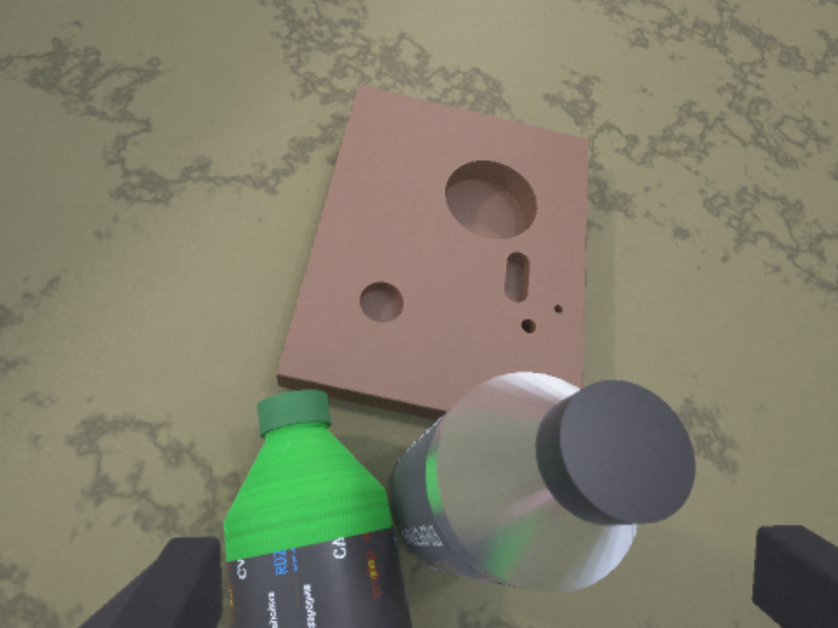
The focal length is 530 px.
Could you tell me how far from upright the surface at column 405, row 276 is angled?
90 degrees.
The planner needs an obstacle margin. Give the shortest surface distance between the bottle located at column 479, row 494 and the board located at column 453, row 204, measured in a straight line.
5 mm.
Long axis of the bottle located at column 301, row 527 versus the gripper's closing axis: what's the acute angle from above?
80 degrees.
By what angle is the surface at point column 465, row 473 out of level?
59 degrees.
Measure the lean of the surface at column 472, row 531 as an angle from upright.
31 degrees.
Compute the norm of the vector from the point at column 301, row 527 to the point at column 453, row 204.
207 mm.
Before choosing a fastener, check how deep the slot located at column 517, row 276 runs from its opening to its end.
10 mm.
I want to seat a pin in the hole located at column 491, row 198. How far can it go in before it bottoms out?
18 mm.
